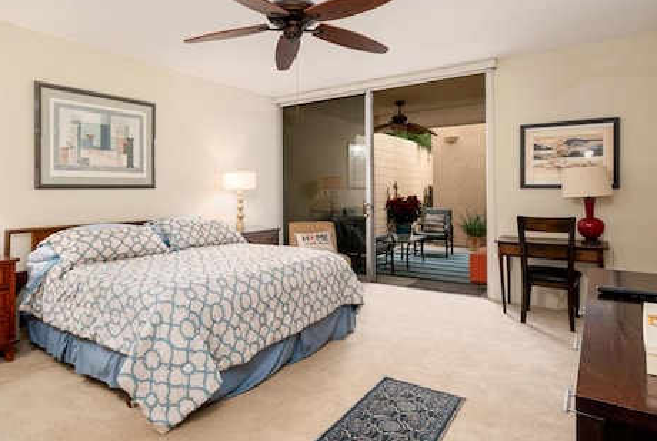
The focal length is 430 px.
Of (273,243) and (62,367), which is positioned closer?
(62,367)

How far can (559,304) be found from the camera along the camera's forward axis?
425 centimetres

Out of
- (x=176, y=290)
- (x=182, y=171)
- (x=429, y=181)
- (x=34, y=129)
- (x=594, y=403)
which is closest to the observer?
(x=594, y=403)

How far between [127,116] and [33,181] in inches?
40.4

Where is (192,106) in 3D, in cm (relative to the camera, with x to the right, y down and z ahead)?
(-152, -127, 461)

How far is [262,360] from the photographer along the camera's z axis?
8.64ft

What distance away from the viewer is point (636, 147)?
3.80 m

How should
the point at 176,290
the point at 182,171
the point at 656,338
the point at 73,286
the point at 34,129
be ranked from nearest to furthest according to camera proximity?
the point at 656,338 < the point at 176,290 < the point at 73,286 < the point at 34,129 < the point at 182,171

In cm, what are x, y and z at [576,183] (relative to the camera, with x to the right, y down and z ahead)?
(205, -32, 367)

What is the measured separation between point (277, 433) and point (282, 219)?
13.3ft

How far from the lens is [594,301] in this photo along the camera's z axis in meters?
1.74

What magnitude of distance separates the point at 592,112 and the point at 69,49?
4.65 meters

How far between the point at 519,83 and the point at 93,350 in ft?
13.9

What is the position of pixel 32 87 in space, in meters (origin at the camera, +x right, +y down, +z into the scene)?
(-2.41, -1.08, 3.30)

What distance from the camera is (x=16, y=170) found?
3244 mm

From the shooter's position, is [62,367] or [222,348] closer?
[222,348]

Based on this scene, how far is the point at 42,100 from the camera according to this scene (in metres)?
3.34

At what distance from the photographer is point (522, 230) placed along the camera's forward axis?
371 centimetres

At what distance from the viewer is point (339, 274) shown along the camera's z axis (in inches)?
135

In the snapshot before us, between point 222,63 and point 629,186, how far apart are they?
3.92m

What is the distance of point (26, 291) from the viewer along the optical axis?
3120 mm

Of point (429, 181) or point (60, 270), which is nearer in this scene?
point (60, 270)

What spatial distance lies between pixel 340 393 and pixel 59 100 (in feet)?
10.6
